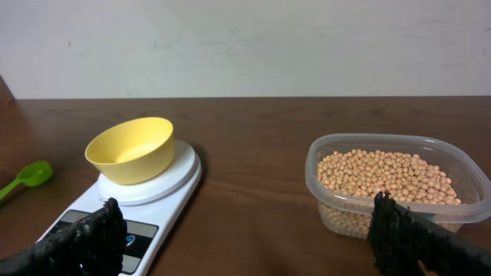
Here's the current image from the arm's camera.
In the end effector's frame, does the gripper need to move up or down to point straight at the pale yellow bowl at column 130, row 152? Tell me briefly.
The gripper should go down.
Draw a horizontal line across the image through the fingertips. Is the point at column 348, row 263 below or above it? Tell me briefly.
The point at column 348, row 263 appears below the fingertips in the image.
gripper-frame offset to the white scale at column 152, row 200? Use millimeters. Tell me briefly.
It's 114 millimeters left, 128 millimeters down and 174 millimeters forward.
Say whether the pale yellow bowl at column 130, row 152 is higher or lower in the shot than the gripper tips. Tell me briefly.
The pale yellow bowl at column 130, row 152 is higher in the shot.
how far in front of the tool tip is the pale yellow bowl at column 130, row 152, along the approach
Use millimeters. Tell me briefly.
That'd be 264 millimeters.
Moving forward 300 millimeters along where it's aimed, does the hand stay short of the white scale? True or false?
False.
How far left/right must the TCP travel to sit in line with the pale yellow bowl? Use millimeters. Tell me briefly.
174 millimeters left, approximately.
